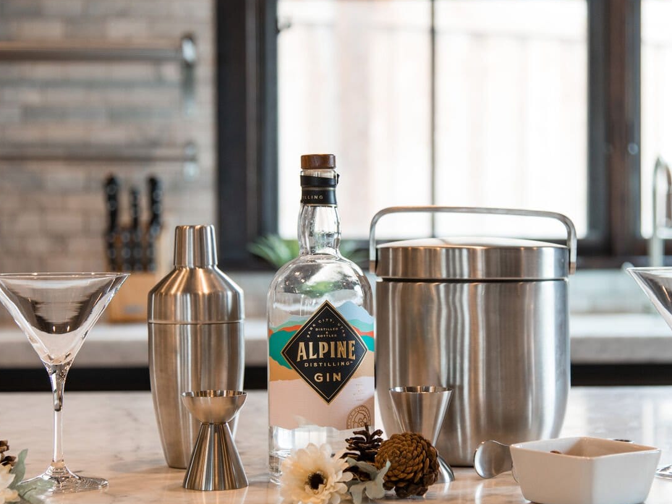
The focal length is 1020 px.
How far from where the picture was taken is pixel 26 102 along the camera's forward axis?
3.37 metres

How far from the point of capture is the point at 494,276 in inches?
40.6

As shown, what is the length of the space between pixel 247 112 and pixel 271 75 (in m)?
0.19

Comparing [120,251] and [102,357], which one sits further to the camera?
[120,251]

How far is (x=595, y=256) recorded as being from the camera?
336 centimetres

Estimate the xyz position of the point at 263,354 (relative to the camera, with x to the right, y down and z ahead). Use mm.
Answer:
(-175, 247, 2457)

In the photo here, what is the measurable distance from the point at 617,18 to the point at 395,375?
2.63m

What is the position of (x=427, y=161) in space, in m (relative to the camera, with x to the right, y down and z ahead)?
(0.31, -0.31, 3.47)

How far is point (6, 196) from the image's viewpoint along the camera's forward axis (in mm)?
3375

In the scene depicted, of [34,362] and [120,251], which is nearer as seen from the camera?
[34,362]

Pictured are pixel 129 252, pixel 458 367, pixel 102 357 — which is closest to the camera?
pixel 458 367

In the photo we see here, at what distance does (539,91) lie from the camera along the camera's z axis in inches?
136

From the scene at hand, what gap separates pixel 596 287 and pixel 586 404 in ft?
6.22

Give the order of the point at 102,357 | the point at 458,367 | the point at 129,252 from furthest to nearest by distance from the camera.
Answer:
the point at 129,252
the point at 102,357
the point at 458,367

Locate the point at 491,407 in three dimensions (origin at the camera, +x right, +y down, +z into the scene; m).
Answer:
(0.16, 0.16, 1.02)

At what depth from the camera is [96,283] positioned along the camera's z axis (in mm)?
969

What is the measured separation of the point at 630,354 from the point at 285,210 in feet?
4.61

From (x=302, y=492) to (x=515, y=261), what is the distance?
1.10 feet

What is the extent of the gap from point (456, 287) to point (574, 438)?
202mm

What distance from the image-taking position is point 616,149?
337cm

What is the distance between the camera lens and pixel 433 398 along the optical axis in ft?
3.06

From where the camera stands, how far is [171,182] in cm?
335

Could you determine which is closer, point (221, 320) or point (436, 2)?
point (221, 320)
